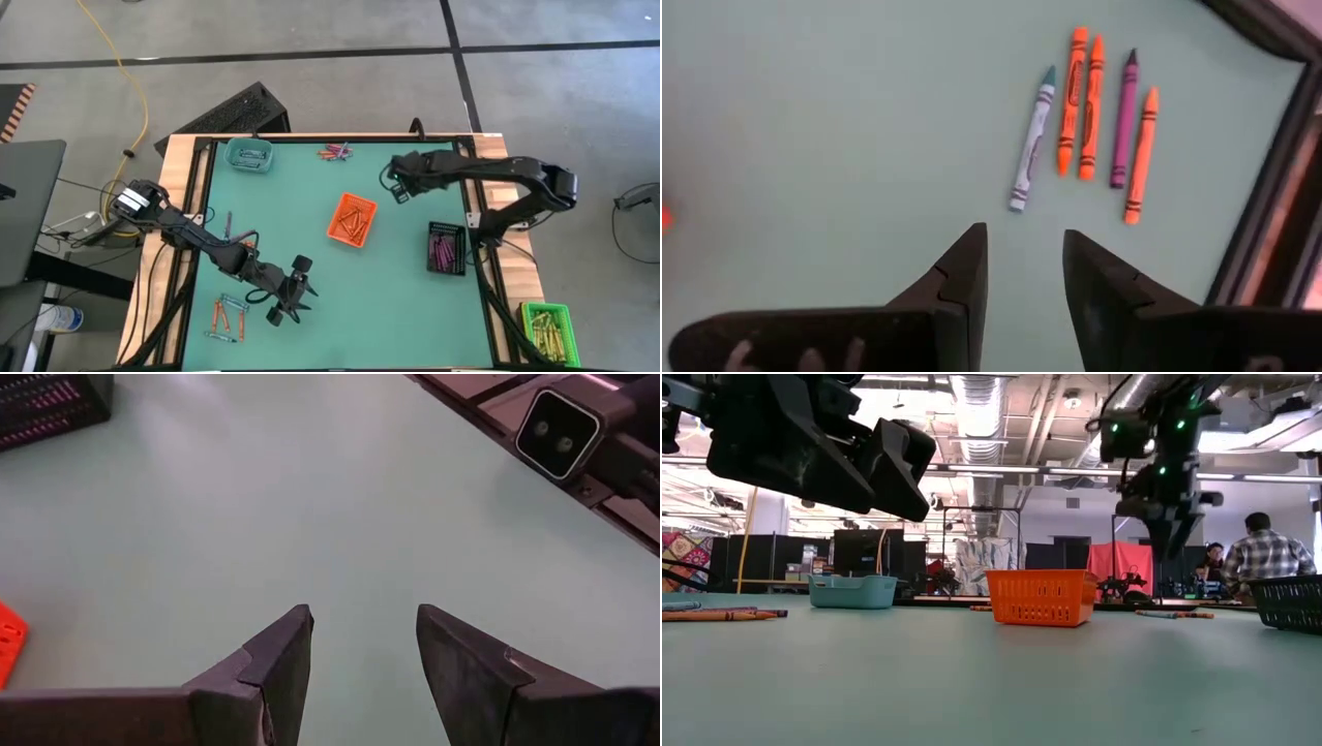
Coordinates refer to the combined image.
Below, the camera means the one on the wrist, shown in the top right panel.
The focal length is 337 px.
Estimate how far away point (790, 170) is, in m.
0.176
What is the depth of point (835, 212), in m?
0.181
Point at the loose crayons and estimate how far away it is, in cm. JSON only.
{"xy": [1086, 117], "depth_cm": 21.1}
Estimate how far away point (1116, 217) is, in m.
0.218
